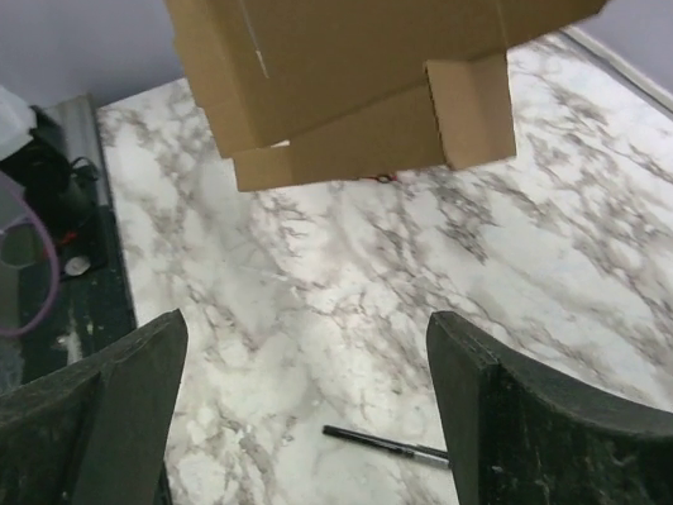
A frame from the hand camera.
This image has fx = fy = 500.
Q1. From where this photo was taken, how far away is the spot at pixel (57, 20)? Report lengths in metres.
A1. The distance between the lens and the spot at pixel (57, 20) is 0.740 m.

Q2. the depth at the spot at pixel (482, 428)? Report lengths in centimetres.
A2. From the lens, the spot at pixel (482, 428) is about 10.1 cm away.

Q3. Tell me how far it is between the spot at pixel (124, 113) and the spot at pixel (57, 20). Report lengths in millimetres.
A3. Taking depth into account, the spot at pixel (124, 113) and the spot at pixel (57, 20) are 158 mm apart.

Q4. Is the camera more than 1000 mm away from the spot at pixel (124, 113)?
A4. nope

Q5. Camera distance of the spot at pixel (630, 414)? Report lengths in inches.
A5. The spot at pixel (630, 414) is at a depth of 2.8 in.

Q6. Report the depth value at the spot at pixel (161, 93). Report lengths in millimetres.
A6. The distance between the lens and the spot at pixel (161, 93) is 813 mm.

